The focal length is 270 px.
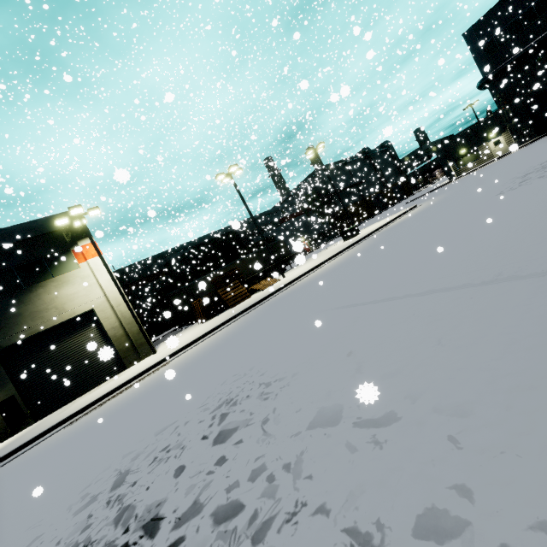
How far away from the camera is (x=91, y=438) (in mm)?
7387

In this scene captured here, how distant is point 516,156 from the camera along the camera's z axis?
78.8ft

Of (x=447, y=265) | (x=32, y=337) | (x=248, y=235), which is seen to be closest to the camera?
(x=447, y=265)

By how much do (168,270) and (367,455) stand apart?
1442 inches

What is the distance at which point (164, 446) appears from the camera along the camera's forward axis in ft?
15.0

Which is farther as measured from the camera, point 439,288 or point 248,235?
point 248,235

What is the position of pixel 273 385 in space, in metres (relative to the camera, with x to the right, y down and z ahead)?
(0.01, 1.92, 4.68)

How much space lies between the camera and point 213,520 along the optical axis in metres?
2.55

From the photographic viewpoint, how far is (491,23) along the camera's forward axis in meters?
30.6

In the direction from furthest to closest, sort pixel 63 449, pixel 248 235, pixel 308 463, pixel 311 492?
1. pixel 248 235
2. pixel 63 449
3. pixel 308 463
4. pixel 311 492

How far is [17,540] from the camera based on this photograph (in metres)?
4.08

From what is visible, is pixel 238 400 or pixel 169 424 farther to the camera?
pixel 169 424

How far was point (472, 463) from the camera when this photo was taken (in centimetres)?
188

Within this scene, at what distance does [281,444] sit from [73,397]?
62.1 ft

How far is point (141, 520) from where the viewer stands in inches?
121

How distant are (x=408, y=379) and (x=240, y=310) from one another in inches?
516

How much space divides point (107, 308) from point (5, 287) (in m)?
5.34

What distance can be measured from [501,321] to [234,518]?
3.50m

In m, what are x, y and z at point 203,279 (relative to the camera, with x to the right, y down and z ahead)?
(-7.21, 0.58, 28.33)

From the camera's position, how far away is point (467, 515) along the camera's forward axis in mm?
1620

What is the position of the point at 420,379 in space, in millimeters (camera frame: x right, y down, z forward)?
(1593, 1140, 2955)

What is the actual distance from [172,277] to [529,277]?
36.3m

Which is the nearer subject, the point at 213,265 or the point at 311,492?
the point at 311,492
